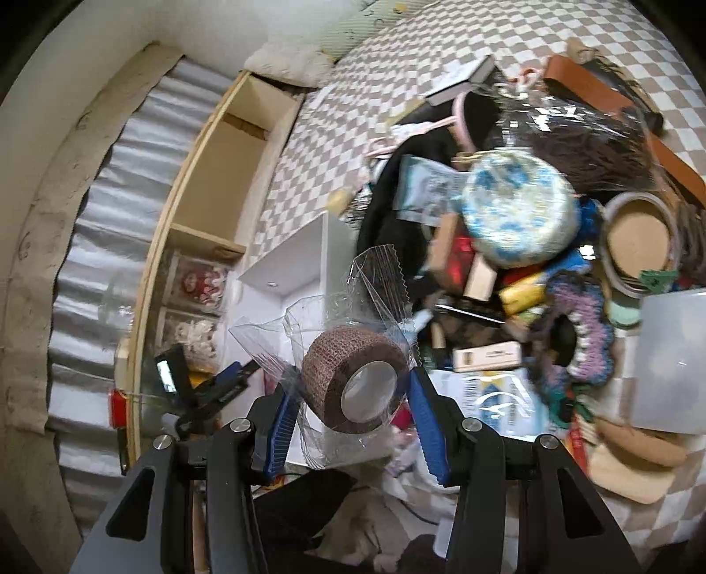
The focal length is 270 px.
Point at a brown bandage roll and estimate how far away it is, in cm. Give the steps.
Pixel: (354, 380)
Edges: (333, 429), (371, 331)
Apparent span = √((371 - 333)² + (429 - 331)²) = 105 px
Actual span ≈ 4.1 cm
Distance = focal length · actual span / apparent span = 270 · 4.1 / 105 = 10.5 cm
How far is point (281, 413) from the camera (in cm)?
8.5
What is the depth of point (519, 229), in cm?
16.1
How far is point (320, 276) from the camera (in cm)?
48.5
